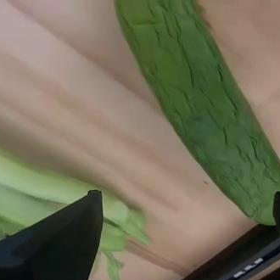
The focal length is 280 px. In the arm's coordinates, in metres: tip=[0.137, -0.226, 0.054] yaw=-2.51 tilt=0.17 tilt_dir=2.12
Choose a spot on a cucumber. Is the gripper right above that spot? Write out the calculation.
Cucumber: at (211, 101)
Going straight down, the gripper lands at: (190, 160)
Gap right in the image ≈ 0.008 m
Gap up in the image ≈ 0.030 m
Image right, in the arm's axes = (cos(yaw), sin(yaw)) = (cos(-2.51), sin(-2.51)) = (-0.807, -0.590)
Image up, in the arm's axes = (-sin(yaw), cos(yaw)) = (0.590, -0.807)
Move = gap right × image right + gap up × image up = 0.008 × (-0.807, -0.590) + 0.030 × (0.590, -0.807) = (0.011, -0.029) m
Target = tip + move = (0.137, -0.226) + (0.011, -0.029) = (0.148, -0.255) m
Length of the move = √(0.011² + (-0.029)²) = 0.031 m
Lined up (within 0.02 m)? 0.031 ≥ 0.02, so no
